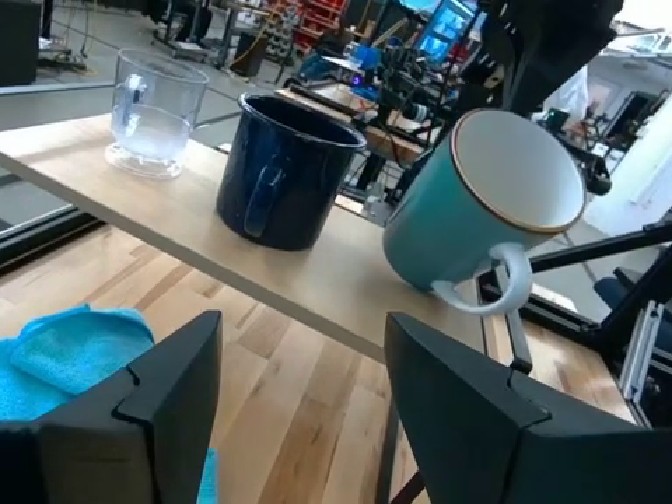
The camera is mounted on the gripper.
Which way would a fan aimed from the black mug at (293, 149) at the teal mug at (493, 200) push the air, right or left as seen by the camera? right
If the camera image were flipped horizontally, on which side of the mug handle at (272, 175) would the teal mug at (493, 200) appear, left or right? left
